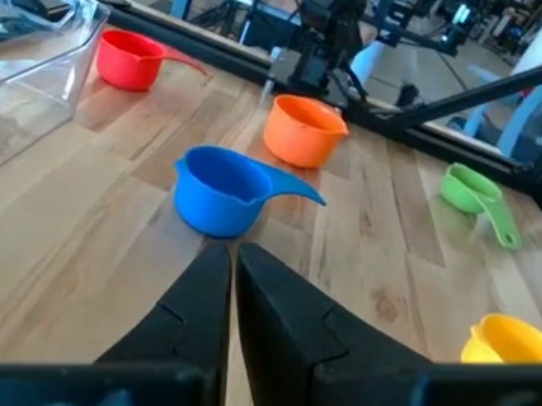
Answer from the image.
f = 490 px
distance camera the yellow cup at pixel (521,340)
(Unit: cm) No need to be exact.
Answer:
39 centimetres
Where along the depth axis is the surface at (323,11), counting from the camera in cm? No need to be exact.
Answer:
68 centimetres
Depth of the surface at (133,307) from the viewer in cm? No need to be exact.
Answer:
30 centimetres
Which sits closer to the camera, the surface at (132,180) or the surface at (190,70), in this frame?
Answer:
the surface at (132,180)
Which of the surface at (498,282) and the surface at (343,101) is at the front, depth-wise?
Answer:
the surface at (498,282)
How far back from the lens is the surface at (332,160) in cm? No need to be exact.
Answer:
62 centimetres
